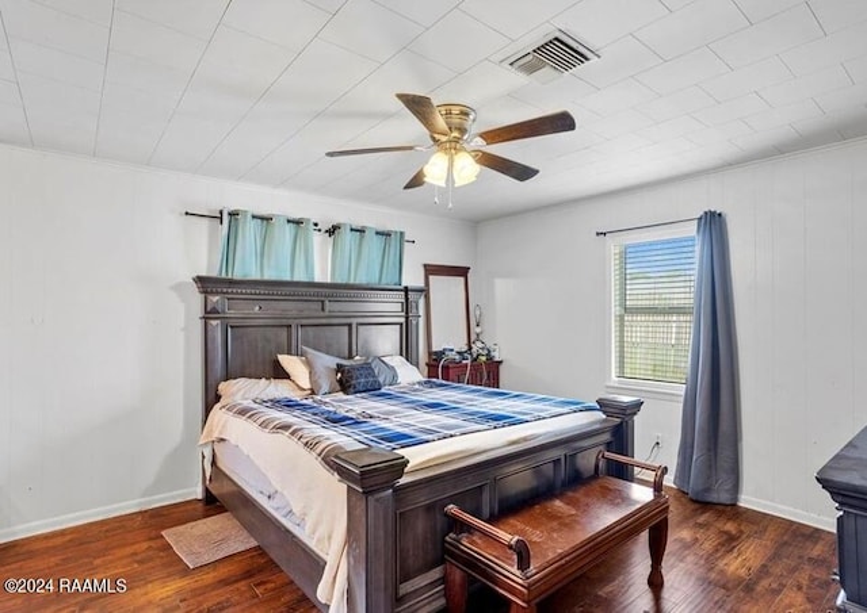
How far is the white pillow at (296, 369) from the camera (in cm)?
393.6
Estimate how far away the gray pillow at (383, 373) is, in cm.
426.6
